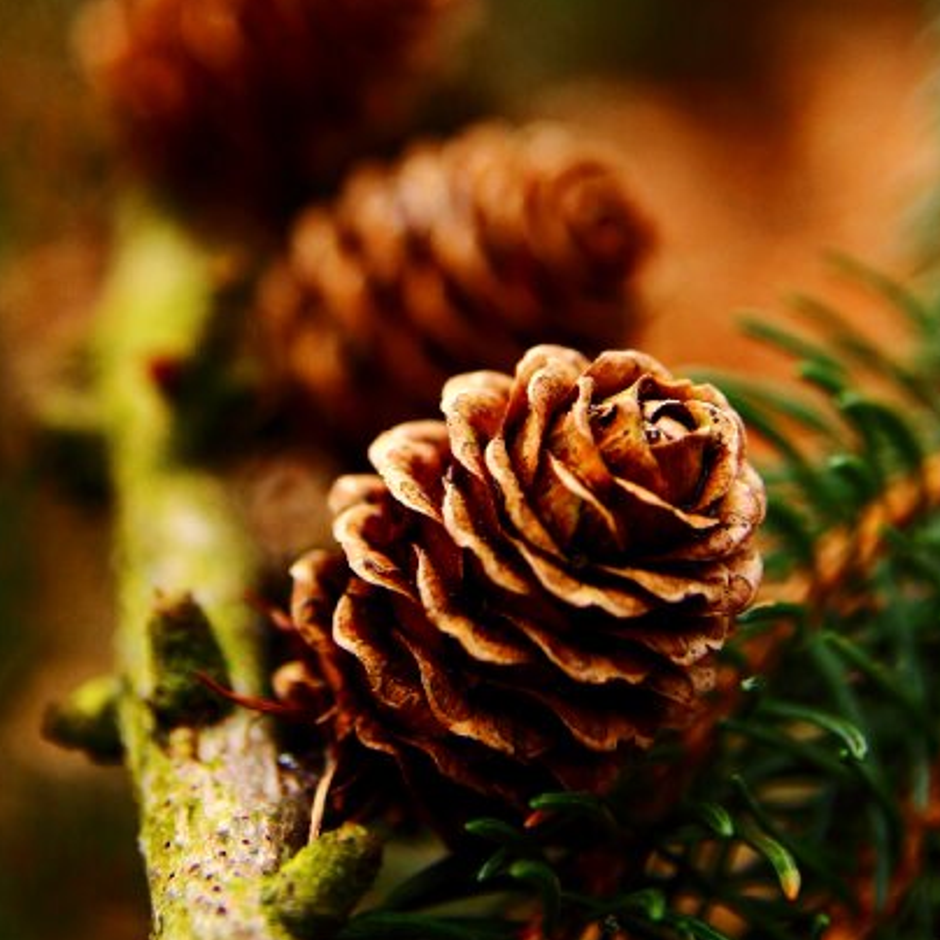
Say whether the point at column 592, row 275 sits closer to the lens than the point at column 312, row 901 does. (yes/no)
no
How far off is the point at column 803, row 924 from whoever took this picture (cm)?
12.4
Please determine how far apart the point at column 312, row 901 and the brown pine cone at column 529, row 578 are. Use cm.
2.1
